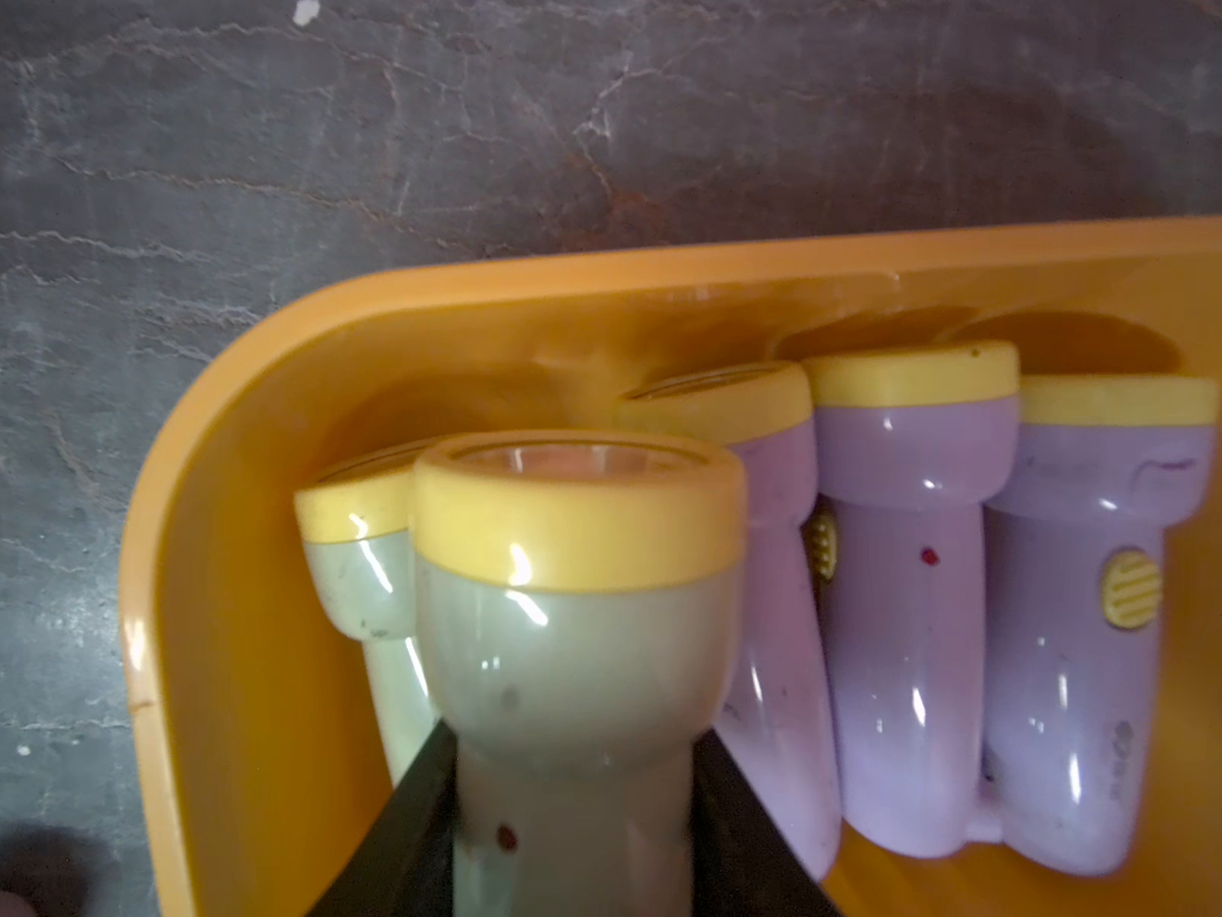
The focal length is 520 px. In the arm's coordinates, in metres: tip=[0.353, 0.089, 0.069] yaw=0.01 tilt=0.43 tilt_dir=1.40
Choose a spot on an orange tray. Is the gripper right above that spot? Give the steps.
Orange tray: pixel (260, 409)
Spot straight below the gripper: (567, 742)
Gap right in the image ≈ -0.052 m
Gap up in the image ≈ 0.057 m
Image right, in the arm's axes = (cos(yaw), sin(yaw)) = (cos(0.01), sin(0.01)) = (1.000, 0.010)
Image up, in the arm's axes = (-sin(yaw), cos(yaw)) = (-0.010, 1.000)
Move = gap right * image right + gap up * image up = -0.052 * (1.000, 0.010) + 0.057 * (-0.010, 1.000) = (-0.053, 0.056) m
Goal = tip + move = (0.353, 0.089) + (-0.053, 0.056) = (0.300, 0.145) m
Length of the move = sqrt((-0.053)^2 + 0.056^2) = 0.077 m
Lined up (within 0.02 m)? 0.077 >= 0.02, so no
